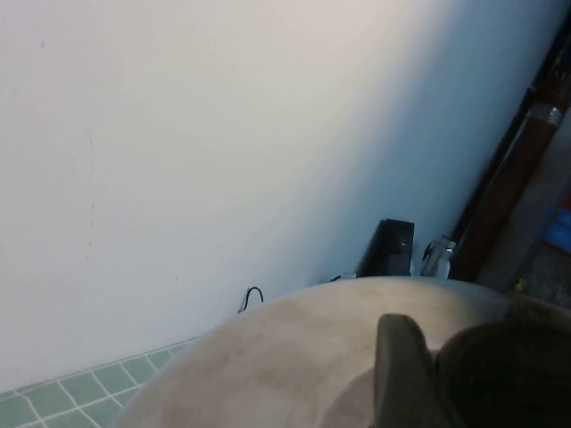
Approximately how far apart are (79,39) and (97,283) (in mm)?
230

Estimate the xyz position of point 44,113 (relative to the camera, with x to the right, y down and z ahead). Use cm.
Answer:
(-17.1, -7.7, 38.9)

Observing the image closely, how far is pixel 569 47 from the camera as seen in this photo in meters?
1.074

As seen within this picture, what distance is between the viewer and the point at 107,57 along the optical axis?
1.315 feet

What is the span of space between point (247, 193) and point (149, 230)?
0.415 feet

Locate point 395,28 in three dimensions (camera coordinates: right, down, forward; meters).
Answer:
(0.137, -0.233, 0.655)

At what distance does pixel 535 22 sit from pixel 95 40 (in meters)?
0.841

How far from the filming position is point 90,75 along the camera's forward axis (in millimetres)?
399

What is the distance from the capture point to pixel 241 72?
1.661 ft

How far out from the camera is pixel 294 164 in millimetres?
641

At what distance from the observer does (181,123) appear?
1.597 ft

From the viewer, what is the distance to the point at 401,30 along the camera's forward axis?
0.665 m

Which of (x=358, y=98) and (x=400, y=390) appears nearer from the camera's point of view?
(x=400, y=390)

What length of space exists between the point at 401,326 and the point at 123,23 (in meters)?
0.361

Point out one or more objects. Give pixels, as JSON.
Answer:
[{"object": "dark knob", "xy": [508, 374]}]

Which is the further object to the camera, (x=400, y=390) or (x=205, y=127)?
(x=205, y=127)

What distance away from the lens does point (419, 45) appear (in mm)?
713

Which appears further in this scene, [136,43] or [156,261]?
[156,261]
